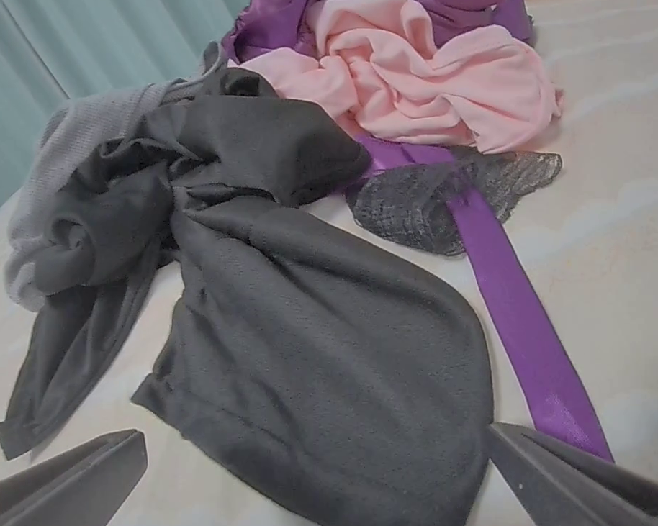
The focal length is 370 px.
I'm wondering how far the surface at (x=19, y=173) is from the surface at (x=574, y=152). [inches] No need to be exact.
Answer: About 87 in.
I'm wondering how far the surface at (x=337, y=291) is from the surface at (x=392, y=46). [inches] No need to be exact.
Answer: About 6 in.
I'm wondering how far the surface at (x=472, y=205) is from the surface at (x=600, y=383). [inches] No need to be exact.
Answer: About 4 in.
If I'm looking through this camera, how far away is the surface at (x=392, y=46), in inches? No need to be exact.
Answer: About 8 in.
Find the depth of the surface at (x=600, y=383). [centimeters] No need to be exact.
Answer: About 10 cm.
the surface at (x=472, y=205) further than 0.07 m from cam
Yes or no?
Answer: Yes.
